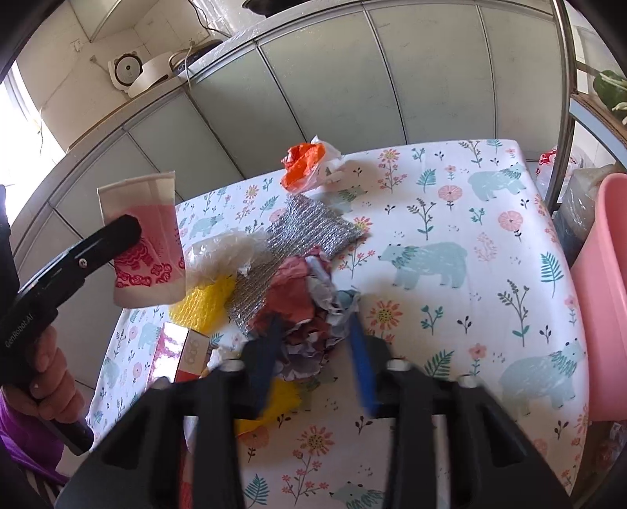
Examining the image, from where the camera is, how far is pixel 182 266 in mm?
136

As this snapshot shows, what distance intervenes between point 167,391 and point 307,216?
0.181 metres

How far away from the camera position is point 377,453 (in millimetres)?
98

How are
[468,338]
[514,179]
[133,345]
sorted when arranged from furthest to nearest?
[133,345]
[514,179]
[468,338]

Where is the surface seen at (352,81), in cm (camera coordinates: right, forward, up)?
(13.3, 66.8, 61.6)

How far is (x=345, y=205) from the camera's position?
0.725 feet

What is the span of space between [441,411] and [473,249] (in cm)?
12.4

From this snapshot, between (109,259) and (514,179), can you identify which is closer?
(109,259)

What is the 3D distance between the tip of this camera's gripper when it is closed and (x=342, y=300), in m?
0.032

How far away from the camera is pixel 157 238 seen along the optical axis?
0.116 metres

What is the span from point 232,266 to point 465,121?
957mm

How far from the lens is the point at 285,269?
138mm

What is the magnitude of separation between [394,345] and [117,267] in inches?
6.71

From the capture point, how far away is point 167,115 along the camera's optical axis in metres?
0.674

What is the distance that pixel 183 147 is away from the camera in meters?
0.767

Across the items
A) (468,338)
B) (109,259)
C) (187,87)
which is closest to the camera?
(109,259)

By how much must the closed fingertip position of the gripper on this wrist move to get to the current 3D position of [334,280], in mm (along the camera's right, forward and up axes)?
(14, 50, 20)

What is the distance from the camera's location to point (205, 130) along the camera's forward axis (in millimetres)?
871

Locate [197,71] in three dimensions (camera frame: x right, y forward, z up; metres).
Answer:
(-0.464, 0.654, 0.740)

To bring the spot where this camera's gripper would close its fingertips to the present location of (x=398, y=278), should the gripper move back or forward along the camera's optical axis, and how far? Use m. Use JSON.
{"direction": "forward", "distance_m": 0.031}

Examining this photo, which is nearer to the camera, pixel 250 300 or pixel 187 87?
pixel 250 300

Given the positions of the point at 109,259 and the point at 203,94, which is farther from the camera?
the point at 203,94

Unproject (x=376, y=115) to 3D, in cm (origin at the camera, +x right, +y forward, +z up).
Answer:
(22.9, 76.2, 53.2)

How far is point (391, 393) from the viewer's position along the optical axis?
0.068 meters

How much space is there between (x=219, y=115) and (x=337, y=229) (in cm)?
96.4

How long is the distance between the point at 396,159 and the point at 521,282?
0.542 ft

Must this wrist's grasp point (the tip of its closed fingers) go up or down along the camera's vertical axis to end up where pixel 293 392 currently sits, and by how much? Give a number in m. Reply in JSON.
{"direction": "down", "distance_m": 0.044}
